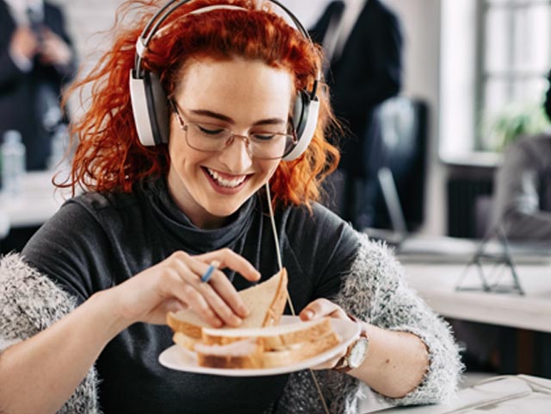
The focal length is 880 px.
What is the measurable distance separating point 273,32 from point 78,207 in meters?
0.39

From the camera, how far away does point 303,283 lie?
4.67 feet

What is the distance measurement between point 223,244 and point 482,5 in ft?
14.9

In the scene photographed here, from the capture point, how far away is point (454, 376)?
1316mm

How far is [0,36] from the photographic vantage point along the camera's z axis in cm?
473

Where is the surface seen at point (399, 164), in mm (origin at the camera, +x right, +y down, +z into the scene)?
(800, -274, 5645)

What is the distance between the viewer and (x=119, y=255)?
1.31m

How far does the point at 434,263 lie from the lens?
2.36 meters

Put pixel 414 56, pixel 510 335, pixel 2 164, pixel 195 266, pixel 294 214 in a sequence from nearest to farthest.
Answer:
pixel 195 266, pixel 294 214, pixel 510 335, pixel 2 164, pixel 414 56

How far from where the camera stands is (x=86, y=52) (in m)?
5.04

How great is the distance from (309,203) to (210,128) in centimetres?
32

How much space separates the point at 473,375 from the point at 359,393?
2.89 feet

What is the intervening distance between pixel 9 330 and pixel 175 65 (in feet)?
1.43

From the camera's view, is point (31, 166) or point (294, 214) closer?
point (294, 214)

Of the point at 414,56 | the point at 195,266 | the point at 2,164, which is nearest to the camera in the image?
the point at 195,266

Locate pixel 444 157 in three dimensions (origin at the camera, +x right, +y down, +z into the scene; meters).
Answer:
(1.10, -0.32, 5.72)

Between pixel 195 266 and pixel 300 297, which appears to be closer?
pixel 195 266

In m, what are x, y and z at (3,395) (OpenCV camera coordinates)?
(-0.34, 0.24, 1.12)

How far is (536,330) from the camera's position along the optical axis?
80.7 inches

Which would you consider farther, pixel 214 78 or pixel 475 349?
pixel 475 349

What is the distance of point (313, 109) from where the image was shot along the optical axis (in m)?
1.31

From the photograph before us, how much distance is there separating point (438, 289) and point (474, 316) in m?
0.12

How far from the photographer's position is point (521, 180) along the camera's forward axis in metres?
3.27
